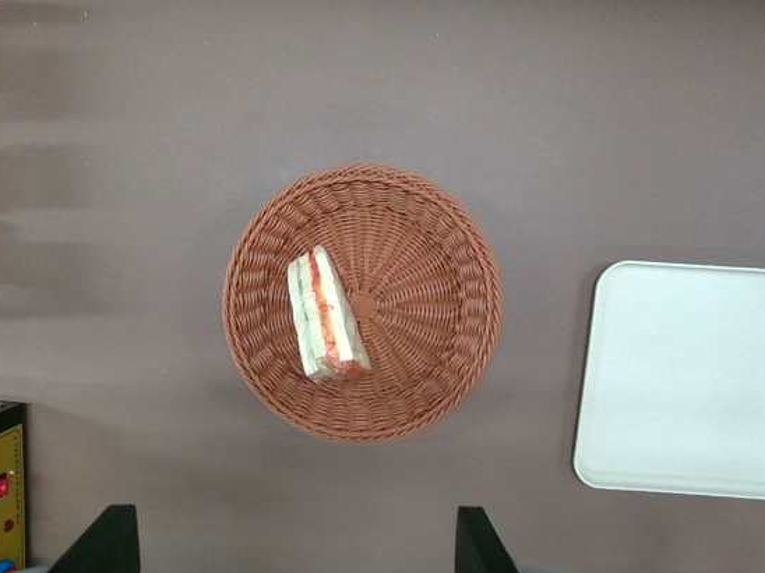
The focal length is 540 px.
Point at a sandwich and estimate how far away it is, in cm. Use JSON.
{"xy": [327, 318], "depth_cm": 52.6}
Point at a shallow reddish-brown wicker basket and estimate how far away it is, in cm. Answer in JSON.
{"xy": [429, 300], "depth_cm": 60.1}
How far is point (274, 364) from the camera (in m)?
0.614
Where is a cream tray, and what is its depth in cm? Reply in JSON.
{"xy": [687, 377], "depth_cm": 61.5}
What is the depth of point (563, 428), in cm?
63.2
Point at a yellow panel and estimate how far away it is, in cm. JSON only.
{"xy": [0, 517], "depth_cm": 62.2}
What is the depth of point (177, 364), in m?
0.642
